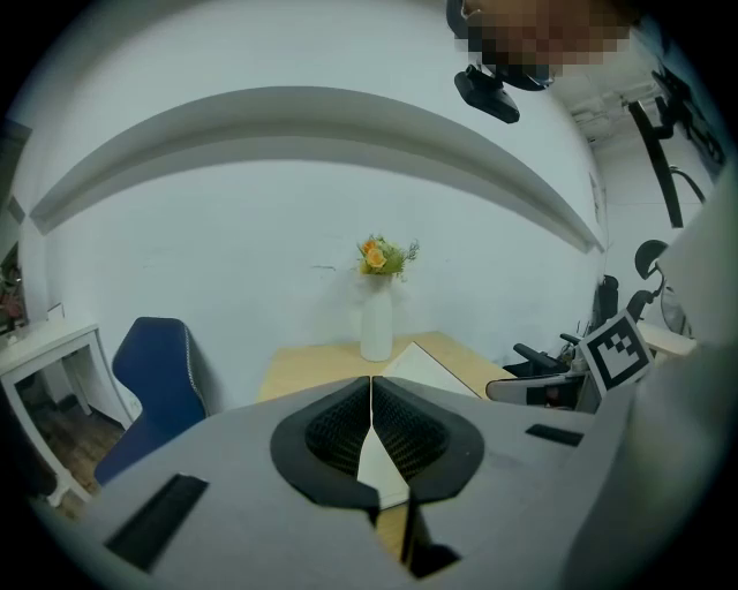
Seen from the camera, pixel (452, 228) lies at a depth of 60.9 centimeters.
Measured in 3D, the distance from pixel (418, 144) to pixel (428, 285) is 53.4 centimeters.
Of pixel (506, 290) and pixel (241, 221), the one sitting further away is pixel (506, 290).
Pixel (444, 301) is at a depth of 64.9 centimeters.
